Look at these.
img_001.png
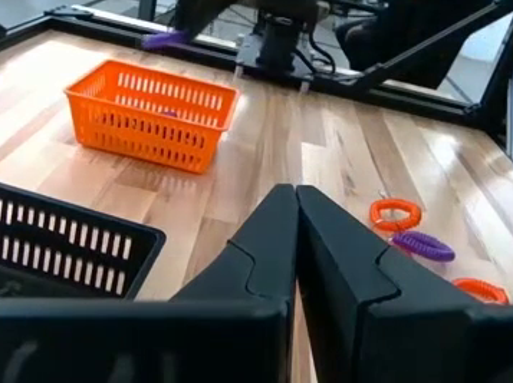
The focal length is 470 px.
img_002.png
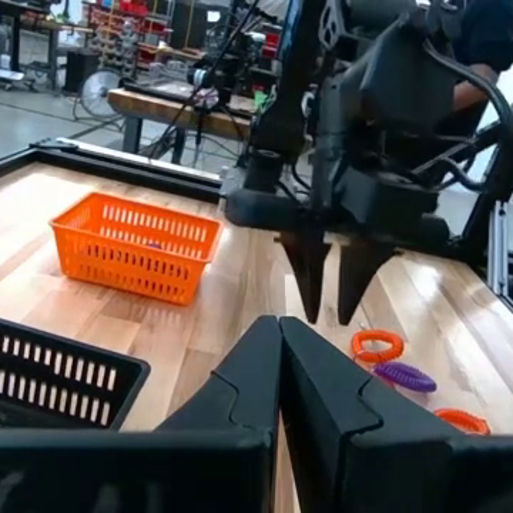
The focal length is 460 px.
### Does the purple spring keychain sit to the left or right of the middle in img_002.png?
Right.

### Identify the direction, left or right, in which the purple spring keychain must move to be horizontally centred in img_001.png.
Left.

